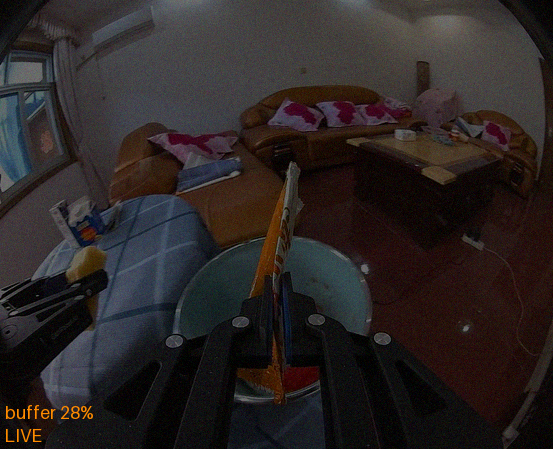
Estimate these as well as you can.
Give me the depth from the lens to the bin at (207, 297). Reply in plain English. Seen from the camera, the bin at (207, 297) lies at a depth of 10.8 inches.
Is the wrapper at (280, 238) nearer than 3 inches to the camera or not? Nope
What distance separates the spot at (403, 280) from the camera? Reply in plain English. By my estimate, the spot at (403, 280) is 34.2 inches from the camera.
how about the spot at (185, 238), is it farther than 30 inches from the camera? Nope
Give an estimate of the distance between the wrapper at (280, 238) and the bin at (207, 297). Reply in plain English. A straight line from the wrapper at (280, 238) to the bin at (207, 297) would be 7.8 inches long.
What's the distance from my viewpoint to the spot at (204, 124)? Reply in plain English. From the lens, the spot at (204, 124) is about 90.0 inches away.
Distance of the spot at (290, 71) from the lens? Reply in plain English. Relative to the camera, the spot at (290, 71) sits at a depth of 87.8 inches.
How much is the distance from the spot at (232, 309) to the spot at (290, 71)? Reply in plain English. The direct distance between the spot at (232, 309) and the spot at (290, 71) works out to 113.5 inches.
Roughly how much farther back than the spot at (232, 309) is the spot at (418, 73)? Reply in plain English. From the camera, the spot at (418, 73) is more distant than the spot at (232, 309) by 90.5 inches.
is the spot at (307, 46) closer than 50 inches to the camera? Nope
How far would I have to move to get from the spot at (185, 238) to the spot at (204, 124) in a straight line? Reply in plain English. The distance separating the spot at (185, 238) and the spot at (204, 124) is roughly 96.0 inches.
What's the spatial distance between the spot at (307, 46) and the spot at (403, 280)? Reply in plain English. From the spot at (307, 46) to the spot at (403, 280) it is 116.3 inches.
